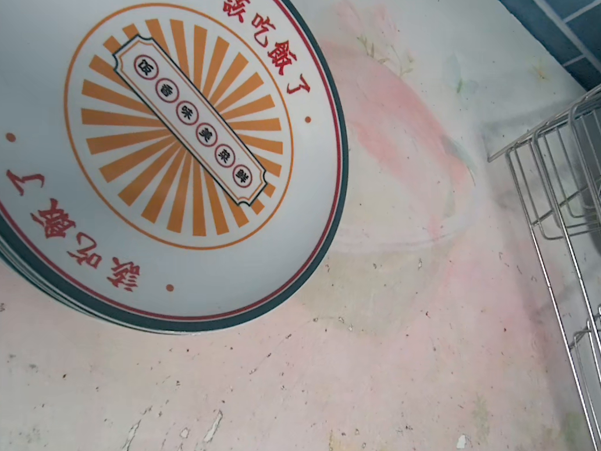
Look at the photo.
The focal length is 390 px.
**Question:** Depth to point (268,78), please.
**Answer:** 8.8 in

**Question:** What's the as-the-crow-flies distance from point (520,20) to point (268,78)?
**Answer:** 15.9 in

**Question:** In this picture, how far from the camera is point (525,7)?
**Answer:** 19.3 in

**Question:** Let me know whether point (42,413) is farther from the camera than 4 in. Yes or no?
**Answer:** Yes

